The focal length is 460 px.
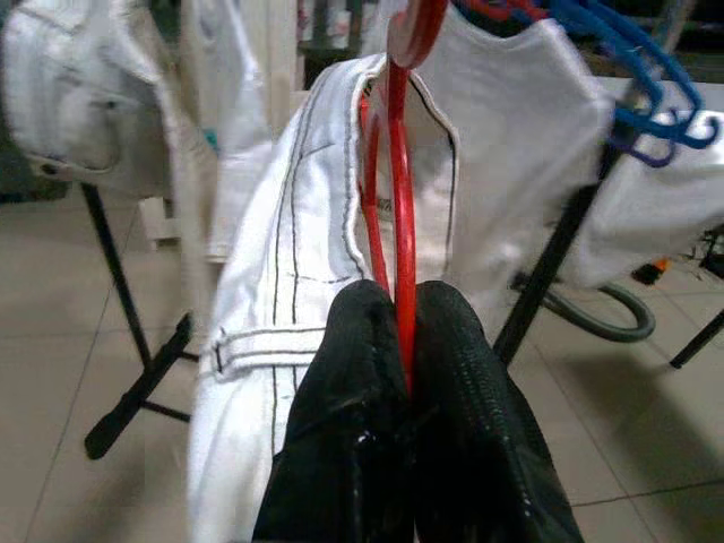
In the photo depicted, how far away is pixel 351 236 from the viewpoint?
13.6 centimetres

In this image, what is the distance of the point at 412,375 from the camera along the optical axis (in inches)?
2.92

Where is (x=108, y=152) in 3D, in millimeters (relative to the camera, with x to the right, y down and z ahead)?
(-268, -118, 487)

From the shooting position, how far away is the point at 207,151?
448mm

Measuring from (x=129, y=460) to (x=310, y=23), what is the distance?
100.4 cm

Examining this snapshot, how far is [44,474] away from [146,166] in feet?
2.256

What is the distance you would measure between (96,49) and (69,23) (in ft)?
0.118

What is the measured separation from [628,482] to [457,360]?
3.710 ft

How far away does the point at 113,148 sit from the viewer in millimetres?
483

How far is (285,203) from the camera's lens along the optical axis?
0.492 ft

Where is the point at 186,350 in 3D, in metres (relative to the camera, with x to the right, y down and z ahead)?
(-0.401, 0.201, 1.057)

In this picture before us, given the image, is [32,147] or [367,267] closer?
[367,267]

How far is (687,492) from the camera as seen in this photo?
94.8cm

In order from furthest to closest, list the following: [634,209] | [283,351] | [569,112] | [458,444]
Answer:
[634,209] → [569,112] → [283,351] → [458,444]

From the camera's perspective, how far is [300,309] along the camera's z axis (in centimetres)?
12.9

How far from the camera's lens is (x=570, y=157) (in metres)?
0.370

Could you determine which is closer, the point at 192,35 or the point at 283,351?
the point at 283,351

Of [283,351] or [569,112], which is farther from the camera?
[569,112]

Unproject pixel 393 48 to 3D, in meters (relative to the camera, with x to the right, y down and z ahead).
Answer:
(0.006, -0.040, 0.084)

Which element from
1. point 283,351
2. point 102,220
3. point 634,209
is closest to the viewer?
point 283,351

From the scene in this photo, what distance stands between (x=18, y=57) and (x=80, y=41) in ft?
0.227

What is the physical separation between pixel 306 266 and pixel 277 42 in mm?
1035

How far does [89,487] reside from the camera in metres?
0.833
